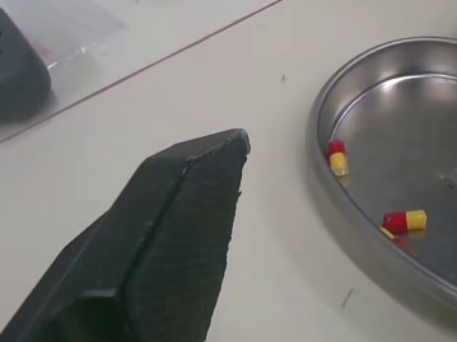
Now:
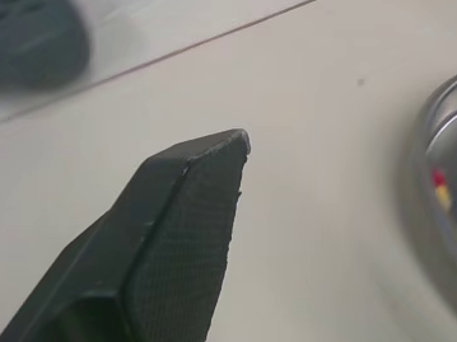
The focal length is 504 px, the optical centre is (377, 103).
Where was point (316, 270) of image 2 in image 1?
hidden
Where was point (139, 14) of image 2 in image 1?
[97, 51]
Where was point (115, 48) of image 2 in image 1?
[75, 82]
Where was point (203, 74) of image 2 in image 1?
[147, 92]
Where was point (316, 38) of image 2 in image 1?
[245, 49]
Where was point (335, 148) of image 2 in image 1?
[253, 135]
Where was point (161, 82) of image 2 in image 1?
[111, 103]
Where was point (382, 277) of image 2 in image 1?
[283, 232]
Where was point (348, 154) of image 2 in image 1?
[263, 138]
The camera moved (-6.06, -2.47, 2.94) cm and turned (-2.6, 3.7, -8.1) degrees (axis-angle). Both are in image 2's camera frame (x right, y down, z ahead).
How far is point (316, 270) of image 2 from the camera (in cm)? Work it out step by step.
In image 1: hidden, so can't triangulate
Estimated depth ≈ 17.9 cm
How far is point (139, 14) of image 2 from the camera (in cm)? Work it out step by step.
In image 1: (97, 51)
Lens distortion: too large to triangulate
Estimated depth ≈ 27.3 cm
